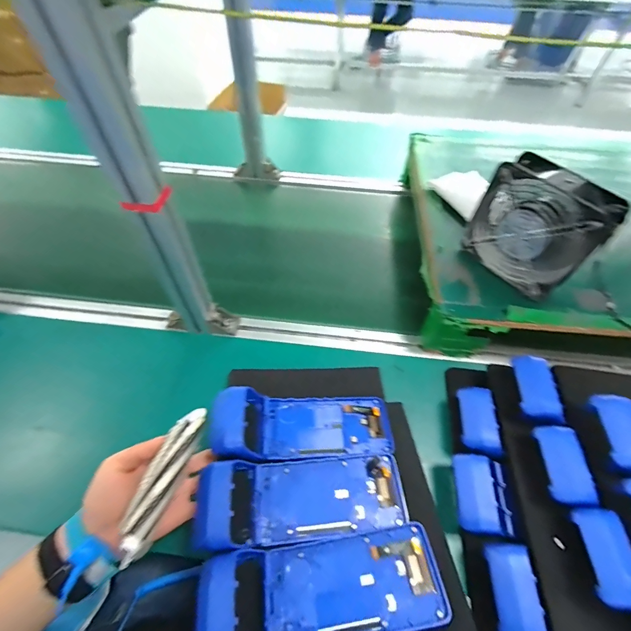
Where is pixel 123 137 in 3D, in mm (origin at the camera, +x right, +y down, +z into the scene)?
(-182, -168, 318)

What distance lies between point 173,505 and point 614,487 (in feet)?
1.582

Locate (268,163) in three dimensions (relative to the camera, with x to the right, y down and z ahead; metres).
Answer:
(-0.115, -0.376, 0.833)

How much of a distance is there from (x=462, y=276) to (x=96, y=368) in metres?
0.662

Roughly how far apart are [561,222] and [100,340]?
28.57 inches

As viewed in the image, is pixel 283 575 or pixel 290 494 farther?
pixel 290 494

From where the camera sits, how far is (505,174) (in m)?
0.437

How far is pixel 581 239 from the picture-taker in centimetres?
39.8

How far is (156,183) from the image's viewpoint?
0.394 metres

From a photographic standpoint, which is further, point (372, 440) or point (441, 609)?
point (372, 440)

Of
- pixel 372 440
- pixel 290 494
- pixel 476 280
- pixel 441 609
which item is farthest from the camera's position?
pixel 476 280

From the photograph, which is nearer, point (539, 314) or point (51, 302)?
point (539, 314)

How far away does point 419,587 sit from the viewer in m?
0.320

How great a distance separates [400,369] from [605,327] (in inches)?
11.31

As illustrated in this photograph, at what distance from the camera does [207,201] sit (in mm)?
965

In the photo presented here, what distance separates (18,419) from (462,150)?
41.08 inches

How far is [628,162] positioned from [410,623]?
103.2 cm

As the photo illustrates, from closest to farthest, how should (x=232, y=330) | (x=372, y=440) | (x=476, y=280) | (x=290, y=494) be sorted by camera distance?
(x=290, y=494), (x=372, y=440), (x=476, y=280), (x=232, y=330)

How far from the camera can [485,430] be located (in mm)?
424

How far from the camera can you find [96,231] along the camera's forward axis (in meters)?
1.059

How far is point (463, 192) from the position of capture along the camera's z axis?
66.1cm

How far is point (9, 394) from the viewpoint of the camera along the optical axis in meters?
0.584

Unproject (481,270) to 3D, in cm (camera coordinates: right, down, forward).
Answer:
(26.0, -7.1, 52.8)
